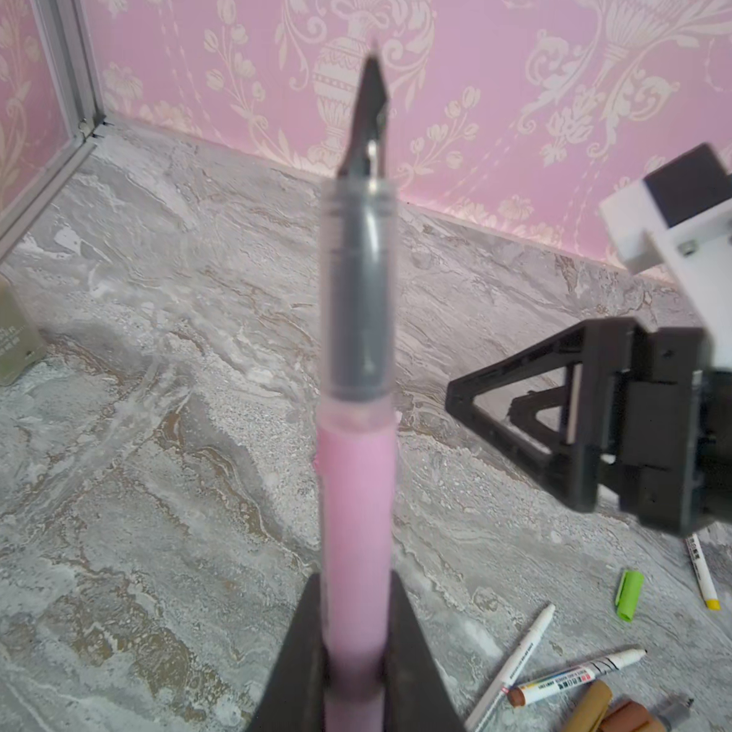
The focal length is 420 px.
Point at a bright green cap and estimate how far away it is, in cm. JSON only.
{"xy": [630, 581], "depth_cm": 36.2}
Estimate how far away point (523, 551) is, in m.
0.361
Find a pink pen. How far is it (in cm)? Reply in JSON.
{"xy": [350, 305], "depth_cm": 5.2}
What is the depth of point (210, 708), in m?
0.256
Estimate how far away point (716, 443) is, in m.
0.145
